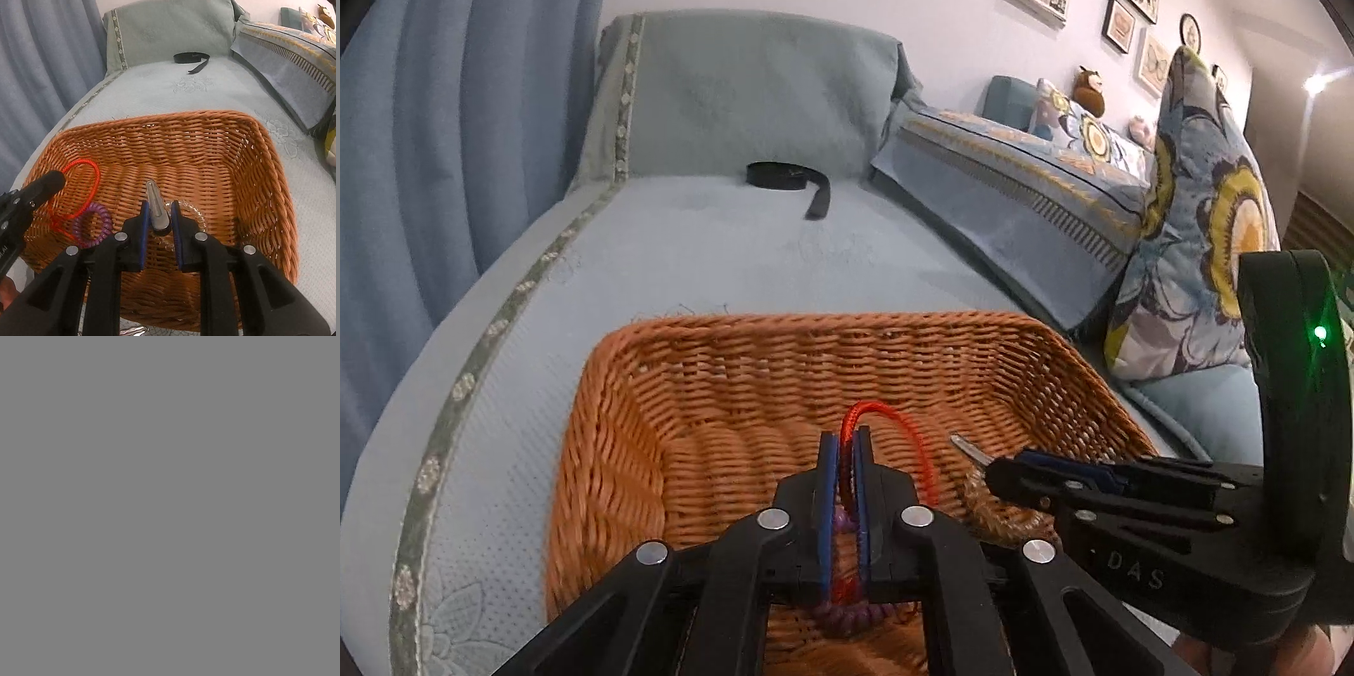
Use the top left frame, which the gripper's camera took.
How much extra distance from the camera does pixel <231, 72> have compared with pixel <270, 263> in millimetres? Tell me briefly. Around 412 millimeters deeper.
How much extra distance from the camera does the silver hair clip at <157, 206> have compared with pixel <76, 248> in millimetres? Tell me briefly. Around 59 millimeters deeper.
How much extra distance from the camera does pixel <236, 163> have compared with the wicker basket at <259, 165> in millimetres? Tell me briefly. Around 44 millimeters deeper.
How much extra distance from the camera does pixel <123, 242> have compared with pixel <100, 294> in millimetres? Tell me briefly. Around 32 millimeters deeper.
